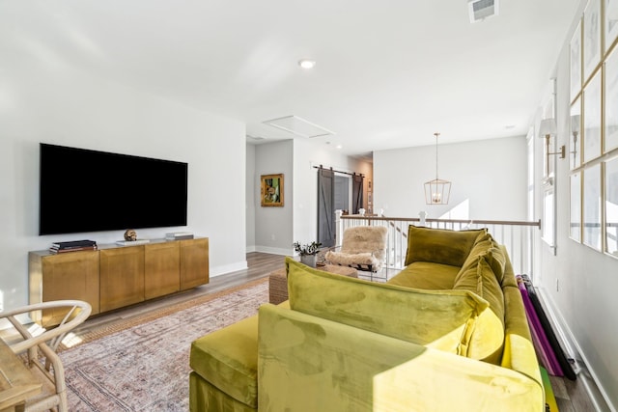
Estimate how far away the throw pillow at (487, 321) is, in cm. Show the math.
Opposite edges: (480, 257), (494, 363)
Actual size ≈ 33.5 cm
Apparent size = √((494 - 480)² + (363 - 257)²) = 107 px
Focal length ≈ 290 px
Depth = focal length · actual size / apparent size = 290 · 33.5 / 107 = 90.8 cm
